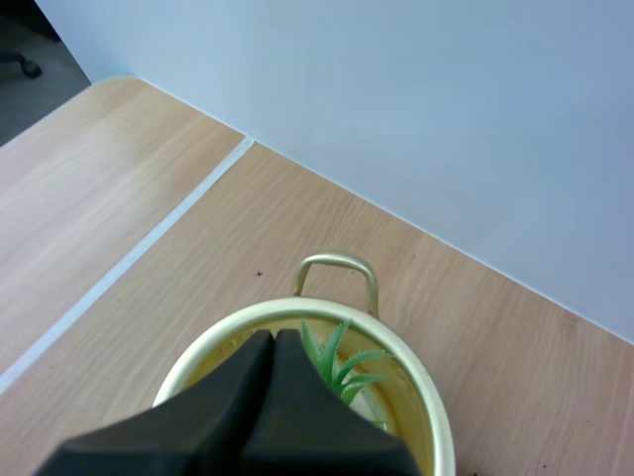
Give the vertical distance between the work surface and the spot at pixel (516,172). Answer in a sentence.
The spot at pixel (516,172) is 0.111 metres above the work surface.
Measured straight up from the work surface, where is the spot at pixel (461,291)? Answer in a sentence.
The spot at pixel (461,291) is 0.000 metres above the work surface.
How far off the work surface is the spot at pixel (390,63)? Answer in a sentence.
The spot at pixel (390,63) is 0.149 metres above the work surface.
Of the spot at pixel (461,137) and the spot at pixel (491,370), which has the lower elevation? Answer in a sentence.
The one that's lower is the spot at pixel (491,370).
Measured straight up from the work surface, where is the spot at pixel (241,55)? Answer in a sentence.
Relative to the work surface, the height of the spot at pixel (241,55) is 0.105 metres.
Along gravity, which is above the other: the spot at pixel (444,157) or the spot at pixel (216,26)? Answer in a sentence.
The one that's higher is the spot at pixel (216,26).
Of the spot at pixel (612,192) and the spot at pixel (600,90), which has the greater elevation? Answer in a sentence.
Of the spot at pixel (612,192) and the spot at pixel (600,90), the spot at pixel (600,90) is higher.
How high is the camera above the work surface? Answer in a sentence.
The camera is 0.299 metres above the work surface.
